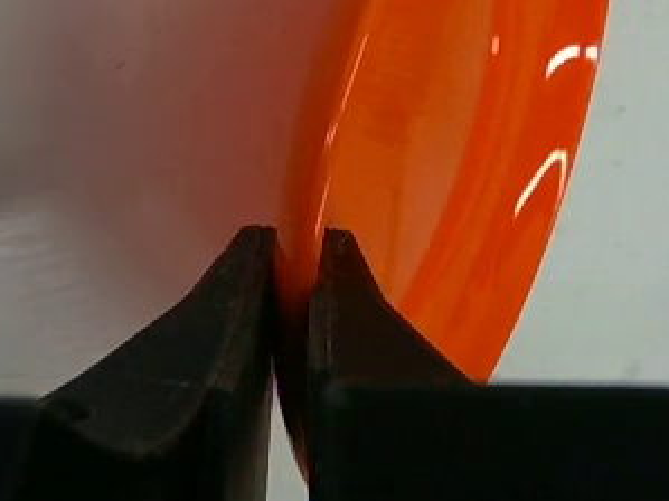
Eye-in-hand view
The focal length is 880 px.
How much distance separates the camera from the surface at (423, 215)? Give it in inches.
Roughly 8 inches from the viewpoint.

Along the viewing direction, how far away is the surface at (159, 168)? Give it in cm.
Around 17 centimetres.

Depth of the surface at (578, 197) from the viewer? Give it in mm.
Depth: 263 millimetres.

